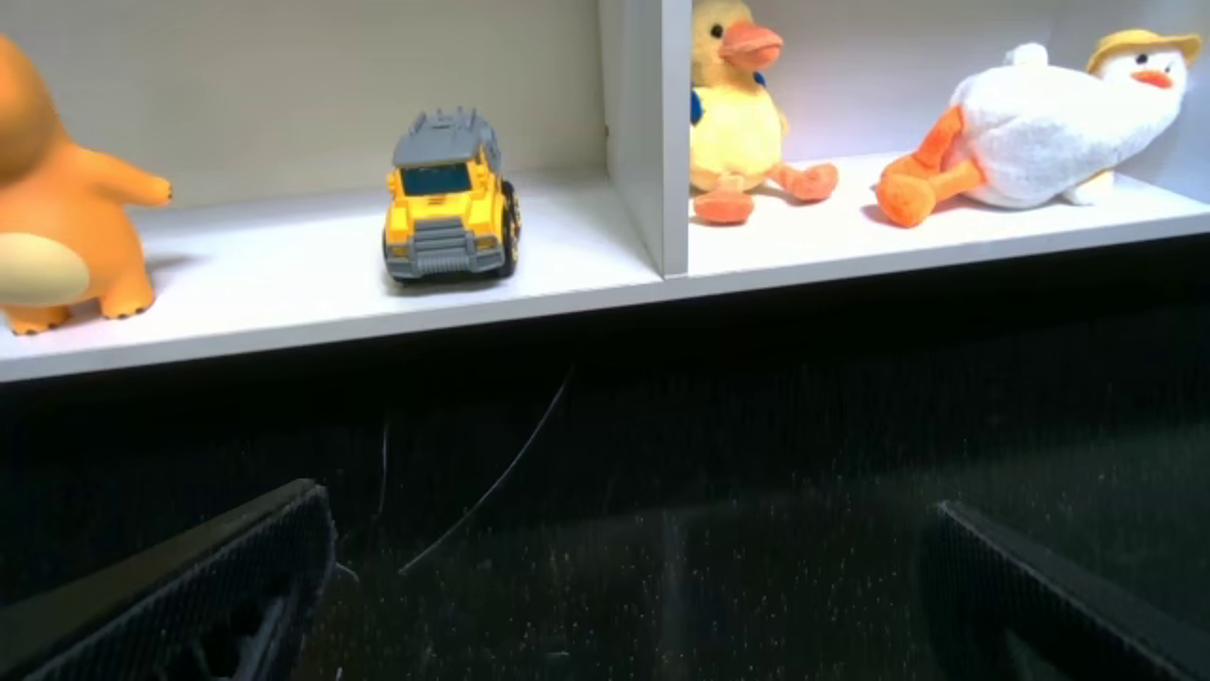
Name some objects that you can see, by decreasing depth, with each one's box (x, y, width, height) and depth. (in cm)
yellow duck plush toy: [690, 0, 148, 225], 35.0 cm
white duck plush toy: [877, 30, 325, 197], 31.2 cm
yellow toy truck: [384, 108, 138, 176], 29.3 cm
orange dinosaur toy: [0, 36, 172, 299], 27.2 cm

